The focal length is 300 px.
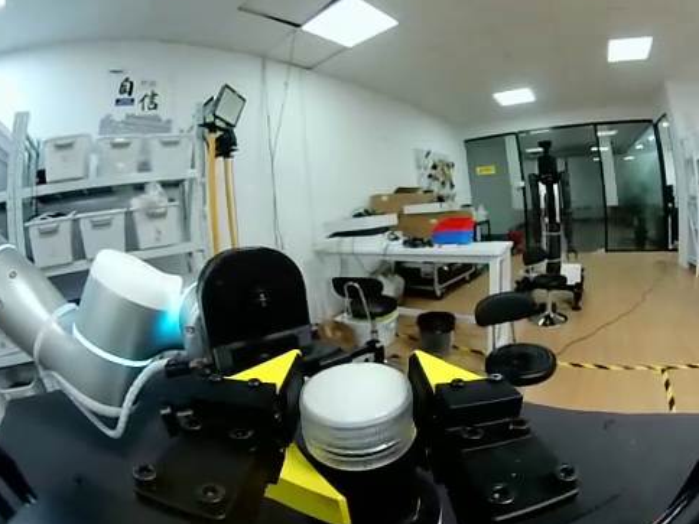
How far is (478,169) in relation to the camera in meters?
5.124

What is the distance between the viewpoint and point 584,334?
172.4cm

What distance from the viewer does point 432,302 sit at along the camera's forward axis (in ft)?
9.854

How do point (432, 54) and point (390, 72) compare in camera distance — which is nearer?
point (432, 54)

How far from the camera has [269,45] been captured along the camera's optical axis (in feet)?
6.943

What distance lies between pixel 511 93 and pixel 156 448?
4650 millimetres

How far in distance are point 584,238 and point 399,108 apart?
12.071 feet

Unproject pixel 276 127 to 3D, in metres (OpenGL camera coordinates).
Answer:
(-0.657, 1.186, -2.469)

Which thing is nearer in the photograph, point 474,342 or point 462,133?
point 474,342

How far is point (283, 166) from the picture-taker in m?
2.538

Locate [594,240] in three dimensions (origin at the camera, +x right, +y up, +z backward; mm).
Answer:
(4047, 315, -3842)

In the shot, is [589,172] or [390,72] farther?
[589,172]

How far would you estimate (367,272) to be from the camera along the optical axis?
2.940 meters

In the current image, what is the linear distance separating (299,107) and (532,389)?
2.937m

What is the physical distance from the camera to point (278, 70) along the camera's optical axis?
2422 mm

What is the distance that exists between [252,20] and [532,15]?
2.275m

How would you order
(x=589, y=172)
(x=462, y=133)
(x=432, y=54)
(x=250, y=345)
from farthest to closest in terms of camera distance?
(x=462, y=133) > (x=589, y=172) > (x=432, y=54) > (x=250, y=345)

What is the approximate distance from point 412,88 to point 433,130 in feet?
3.732

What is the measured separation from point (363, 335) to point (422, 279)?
1.304 m

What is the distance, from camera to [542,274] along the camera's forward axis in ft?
7.236

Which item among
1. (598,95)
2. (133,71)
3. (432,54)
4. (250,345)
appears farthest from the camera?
(598,95)

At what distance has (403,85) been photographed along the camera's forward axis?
3.286m

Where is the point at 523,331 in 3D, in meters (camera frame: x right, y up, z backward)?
(1.355, -0.556, -2.065)
